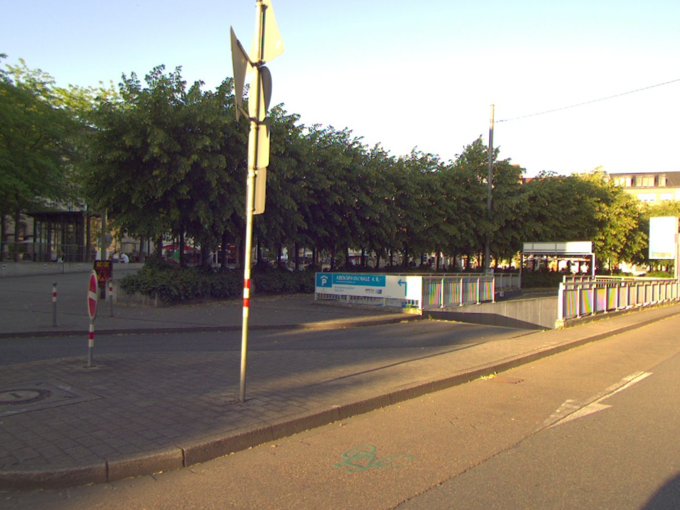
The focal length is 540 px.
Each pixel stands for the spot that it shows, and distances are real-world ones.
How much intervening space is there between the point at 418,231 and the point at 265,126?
25.7m

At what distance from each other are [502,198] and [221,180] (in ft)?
69.7

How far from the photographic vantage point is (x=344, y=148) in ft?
90.4

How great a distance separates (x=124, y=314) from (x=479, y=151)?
26817mm

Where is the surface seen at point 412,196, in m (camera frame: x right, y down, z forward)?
(3.93, -3.09, 30.94)

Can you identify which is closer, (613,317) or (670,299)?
(613,317)

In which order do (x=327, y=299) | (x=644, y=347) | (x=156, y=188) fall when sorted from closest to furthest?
(x=644, y=347) → (x=156, y=188) → (x=327, y=299)

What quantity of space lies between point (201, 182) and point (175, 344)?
807 centimetres

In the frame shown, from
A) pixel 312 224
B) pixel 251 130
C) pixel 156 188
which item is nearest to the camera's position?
pixel 251 130

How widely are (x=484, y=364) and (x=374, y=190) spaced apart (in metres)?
18.3

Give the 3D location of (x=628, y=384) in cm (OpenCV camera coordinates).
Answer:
(387, 169, 797)

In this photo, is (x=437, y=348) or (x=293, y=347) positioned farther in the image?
(x=437, y=348)

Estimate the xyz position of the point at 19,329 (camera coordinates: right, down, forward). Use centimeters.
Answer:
(-665, 148, 1055)

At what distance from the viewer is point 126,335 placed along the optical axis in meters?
10.6

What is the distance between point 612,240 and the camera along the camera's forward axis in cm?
4181

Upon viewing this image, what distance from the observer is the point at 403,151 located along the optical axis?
32182mm

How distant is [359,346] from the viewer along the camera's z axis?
9.69 m

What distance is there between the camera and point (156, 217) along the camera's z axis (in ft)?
52.0

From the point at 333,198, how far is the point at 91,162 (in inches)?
480

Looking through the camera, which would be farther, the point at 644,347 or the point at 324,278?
the point at 324,278

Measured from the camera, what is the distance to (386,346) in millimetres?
9776

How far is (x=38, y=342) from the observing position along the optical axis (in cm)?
938

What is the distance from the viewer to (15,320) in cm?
1152
